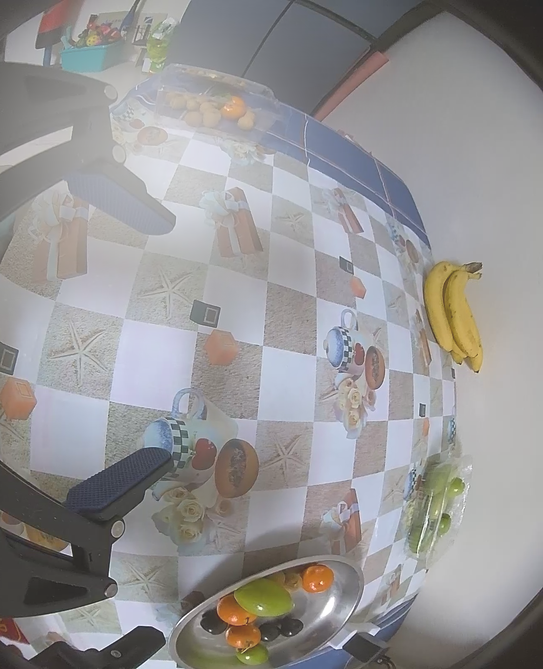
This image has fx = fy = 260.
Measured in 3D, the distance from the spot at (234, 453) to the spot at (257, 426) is 3.1 cm.
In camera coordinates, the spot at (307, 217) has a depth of 30.6 cm.
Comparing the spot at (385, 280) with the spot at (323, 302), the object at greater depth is the spot at (385, 280).
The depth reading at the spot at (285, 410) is 23.0 cm.
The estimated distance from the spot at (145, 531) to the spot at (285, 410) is 16.7 cm.
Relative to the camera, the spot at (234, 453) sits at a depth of 20.2 cm.
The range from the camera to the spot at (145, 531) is 15.3 cm.
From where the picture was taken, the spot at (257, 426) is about 21.5 cm away.
